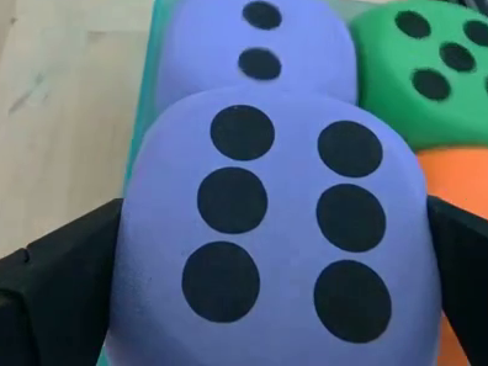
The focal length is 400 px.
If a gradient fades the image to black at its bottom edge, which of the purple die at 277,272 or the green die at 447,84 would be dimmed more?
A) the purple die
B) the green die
A
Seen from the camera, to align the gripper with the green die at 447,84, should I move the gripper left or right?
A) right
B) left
A
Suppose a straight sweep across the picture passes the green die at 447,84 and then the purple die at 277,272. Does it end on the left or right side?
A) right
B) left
B
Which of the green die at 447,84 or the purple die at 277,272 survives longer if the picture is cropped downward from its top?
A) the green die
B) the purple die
B
